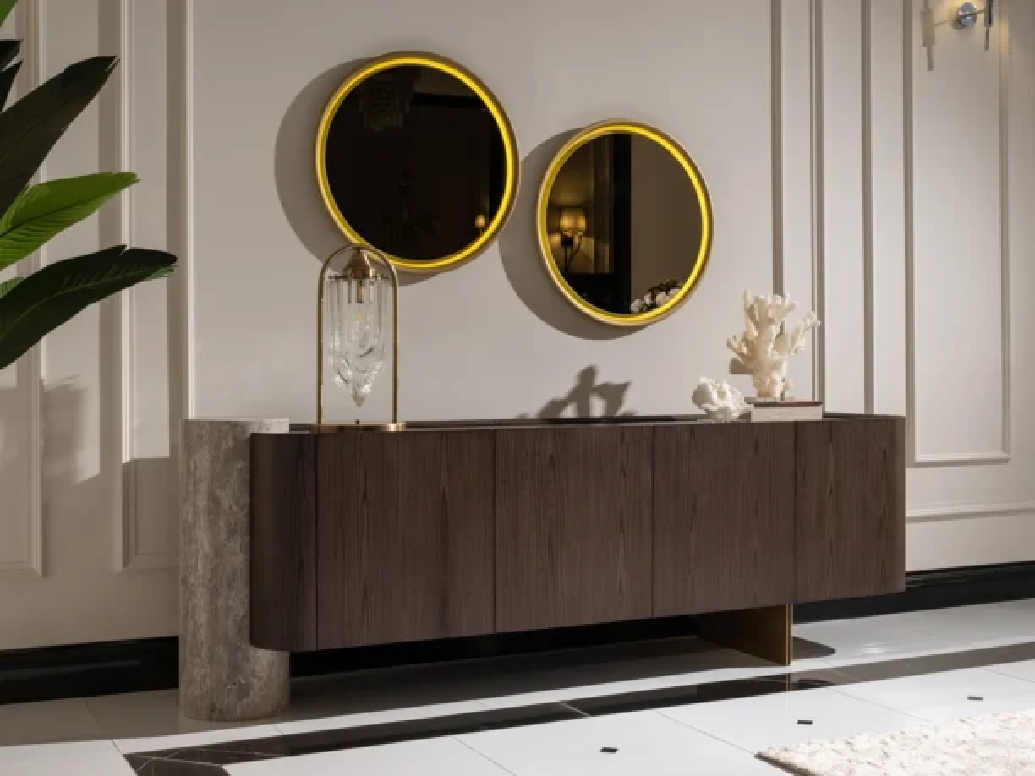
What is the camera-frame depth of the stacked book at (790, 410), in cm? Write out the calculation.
Edges: (749, 410), (823, 410)
Real size across the line of sight: about 22.5 cm
Apparent size = 823 - 749 = 74 px
Focal length: about 1260 px
Distance from the camera = focal length * real size / apparent size = 1260 * 22.5 / 74 = 383.1 cm
